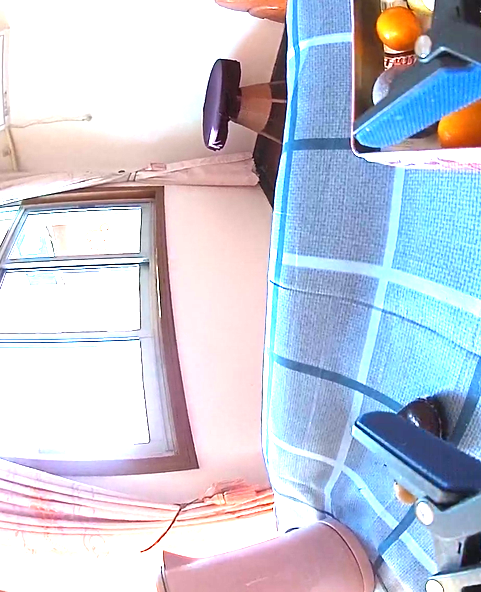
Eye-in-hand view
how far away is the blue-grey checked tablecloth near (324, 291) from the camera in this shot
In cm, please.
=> 27.7 centimetres
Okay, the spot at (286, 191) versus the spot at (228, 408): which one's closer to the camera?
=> the spot at (286, 191)
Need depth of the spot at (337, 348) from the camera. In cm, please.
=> 27.8 centimetres
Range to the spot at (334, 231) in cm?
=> 25.9 centimetres
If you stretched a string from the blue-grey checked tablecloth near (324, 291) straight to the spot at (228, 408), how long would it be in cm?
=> 99.8 centimetres
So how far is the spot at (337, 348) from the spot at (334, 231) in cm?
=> 10.5 centimetres
